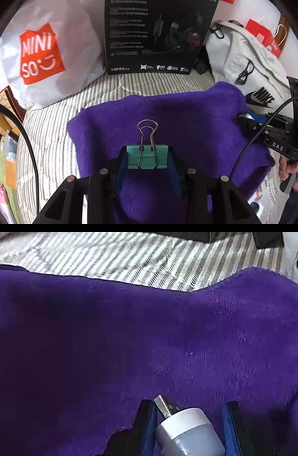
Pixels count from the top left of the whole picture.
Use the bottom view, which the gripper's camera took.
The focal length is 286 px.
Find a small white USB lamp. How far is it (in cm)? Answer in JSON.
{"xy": [191, 440], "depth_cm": 9.9}
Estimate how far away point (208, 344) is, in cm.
17.3
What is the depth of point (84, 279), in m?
0.18
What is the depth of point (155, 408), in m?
0.11
